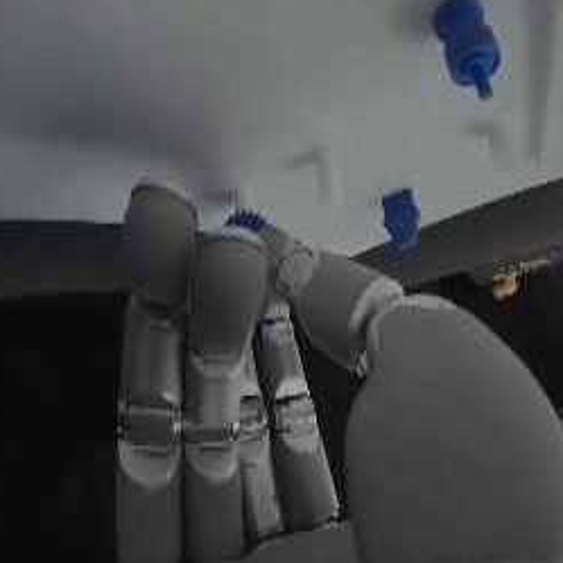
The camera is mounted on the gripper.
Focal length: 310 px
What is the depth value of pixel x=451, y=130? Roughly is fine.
Maybe 11 centimetres.
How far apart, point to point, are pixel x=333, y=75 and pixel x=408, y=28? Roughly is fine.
Straight line: 2 centimetres.
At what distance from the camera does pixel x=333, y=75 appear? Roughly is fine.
The camera is 8 centimetres from pixel x=333, y=75.
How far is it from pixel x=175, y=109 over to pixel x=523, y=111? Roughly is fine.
I get 13 centimetres.
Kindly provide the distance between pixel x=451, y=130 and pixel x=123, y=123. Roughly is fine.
That's roughly 12 centimetres.
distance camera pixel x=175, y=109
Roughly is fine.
8 centimetres, roughly.
